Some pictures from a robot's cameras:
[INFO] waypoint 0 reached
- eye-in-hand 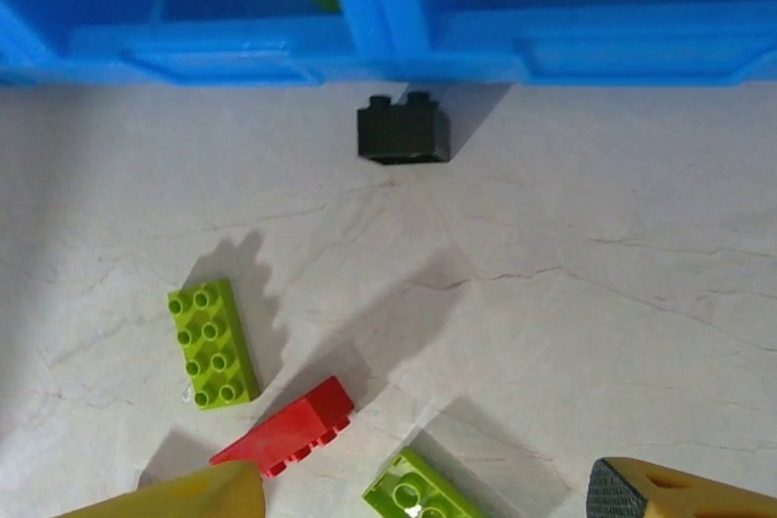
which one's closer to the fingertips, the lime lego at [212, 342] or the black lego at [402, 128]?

black lego

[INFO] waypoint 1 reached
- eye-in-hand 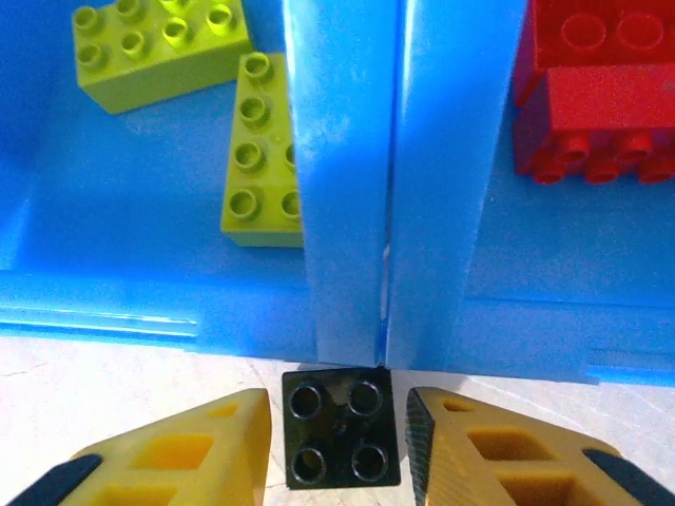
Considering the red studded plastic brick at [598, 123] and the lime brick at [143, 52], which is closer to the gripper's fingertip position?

red studded plastic brick

